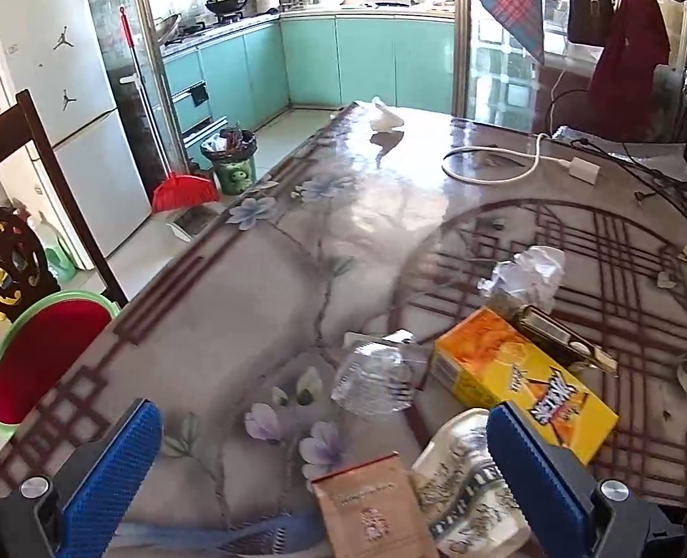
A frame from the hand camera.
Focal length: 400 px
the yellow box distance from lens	23.6 cm
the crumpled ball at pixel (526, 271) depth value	30.2 cm
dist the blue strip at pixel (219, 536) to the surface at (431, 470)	13.9 cm
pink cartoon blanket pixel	Pink cartoon blanket not visible
